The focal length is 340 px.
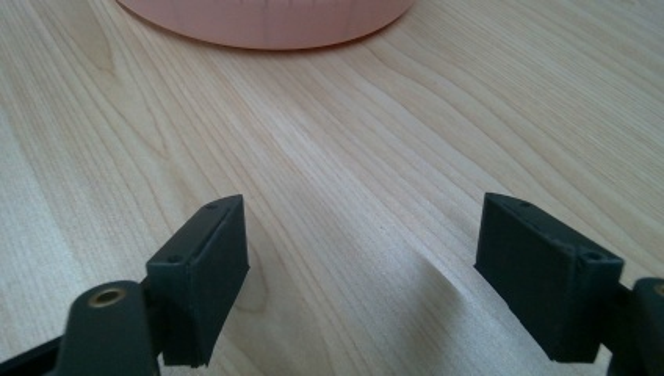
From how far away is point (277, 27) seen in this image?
0.473 ft

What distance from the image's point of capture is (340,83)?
0.15 m

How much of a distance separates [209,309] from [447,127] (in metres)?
0.12

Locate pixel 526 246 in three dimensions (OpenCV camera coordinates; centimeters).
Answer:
(4.3, 1.3, 7.4)

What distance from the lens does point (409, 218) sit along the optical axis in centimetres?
12.3

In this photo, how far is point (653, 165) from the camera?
0.15 m

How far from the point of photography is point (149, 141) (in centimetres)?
12.7

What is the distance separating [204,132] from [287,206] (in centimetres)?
4.6

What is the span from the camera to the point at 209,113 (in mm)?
137

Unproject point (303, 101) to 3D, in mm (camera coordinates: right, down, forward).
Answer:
(-12, -37, 146)

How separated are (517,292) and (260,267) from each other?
7.2cm

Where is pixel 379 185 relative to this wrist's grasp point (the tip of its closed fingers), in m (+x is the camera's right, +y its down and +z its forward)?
(0.009, -0.007, 0.016)

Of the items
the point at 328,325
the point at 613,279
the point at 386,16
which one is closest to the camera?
the point at 613,279

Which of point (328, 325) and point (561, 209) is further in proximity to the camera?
point (561, 209)

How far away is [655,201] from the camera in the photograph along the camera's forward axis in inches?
5.50

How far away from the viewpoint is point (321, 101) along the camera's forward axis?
148 millimetres

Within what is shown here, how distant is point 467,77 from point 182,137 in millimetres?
134

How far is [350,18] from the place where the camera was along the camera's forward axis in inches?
5.96

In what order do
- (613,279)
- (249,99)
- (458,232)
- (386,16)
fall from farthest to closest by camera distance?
(386,16) → (249,99) → (458,232) → (613,279)

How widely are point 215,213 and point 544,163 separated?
13.5 centimetres

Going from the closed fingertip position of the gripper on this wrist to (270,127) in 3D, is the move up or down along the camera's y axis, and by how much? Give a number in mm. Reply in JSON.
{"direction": "up", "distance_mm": 31}

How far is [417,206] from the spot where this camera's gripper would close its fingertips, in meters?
0.03

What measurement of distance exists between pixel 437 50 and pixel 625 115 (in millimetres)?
97

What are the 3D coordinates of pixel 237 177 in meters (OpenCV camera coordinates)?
(-0.034, -0.004, 0.123)

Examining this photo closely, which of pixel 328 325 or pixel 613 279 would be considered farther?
pixel 328 325

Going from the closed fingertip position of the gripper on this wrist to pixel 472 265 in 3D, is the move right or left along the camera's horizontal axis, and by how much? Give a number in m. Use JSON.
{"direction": "right", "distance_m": 0.039}

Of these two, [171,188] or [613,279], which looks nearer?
[613,279]
